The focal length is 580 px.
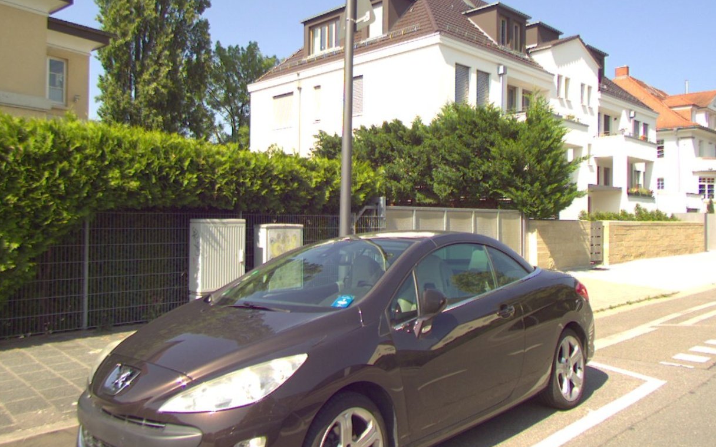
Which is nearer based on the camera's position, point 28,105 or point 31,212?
point 31,212

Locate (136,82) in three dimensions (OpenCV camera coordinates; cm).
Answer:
(-1716, -1049, 4348)

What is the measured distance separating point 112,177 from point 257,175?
7.85 feet

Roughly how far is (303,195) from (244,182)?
1316 mm

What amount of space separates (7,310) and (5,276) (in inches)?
36.6

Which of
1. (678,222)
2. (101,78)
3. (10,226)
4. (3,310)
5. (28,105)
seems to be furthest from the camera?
(101,78)

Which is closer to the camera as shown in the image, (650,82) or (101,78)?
(101,78)

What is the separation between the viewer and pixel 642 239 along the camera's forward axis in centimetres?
2045

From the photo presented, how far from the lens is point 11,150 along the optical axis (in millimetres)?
5984

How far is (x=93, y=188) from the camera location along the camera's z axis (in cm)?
670

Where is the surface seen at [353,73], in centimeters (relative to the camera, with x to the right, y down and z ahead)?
(-7, -170, 686)

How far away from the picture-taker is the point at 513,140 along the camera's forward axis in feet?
47.4

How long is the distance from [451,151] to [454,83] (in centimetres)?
809

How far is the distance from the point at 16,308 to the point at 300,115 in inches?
849

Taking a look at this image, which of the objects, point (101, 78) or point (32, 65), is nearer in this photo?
point (32, 65)

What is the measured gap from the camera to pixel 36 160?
6.20 m

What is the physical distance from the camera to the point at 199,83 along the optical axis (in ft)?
155

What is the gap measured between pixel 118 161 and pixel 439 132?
10.5m

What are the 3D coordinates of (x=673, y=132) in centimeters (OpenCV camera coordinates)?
(2484, -705, 4908)

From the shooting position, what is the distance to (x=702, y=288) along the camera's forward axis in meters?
14.0

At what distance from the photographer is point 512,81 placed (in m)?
27.1

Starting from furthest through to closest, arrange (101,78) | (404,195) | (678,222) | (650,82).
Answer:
(650,82) → (101,78) → (678,222) → (404,195)

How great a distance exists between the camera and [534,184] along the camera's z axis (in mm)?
15057
